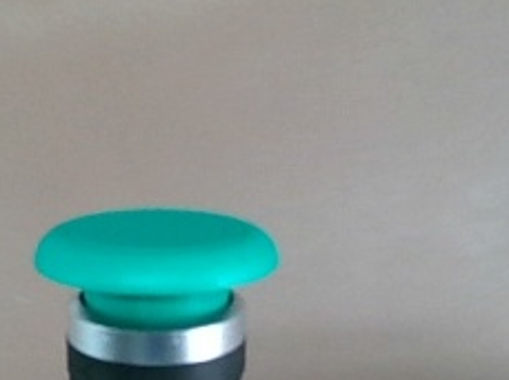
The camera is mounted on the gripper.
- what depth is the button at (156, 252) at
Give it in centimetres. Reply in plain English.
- The button at (156, 252) has a depth from the camera of 13 centimetres.
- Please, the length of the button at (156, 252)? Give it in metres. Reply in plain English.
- In real life, the button at (156, 252) is about 0.04 metres long.
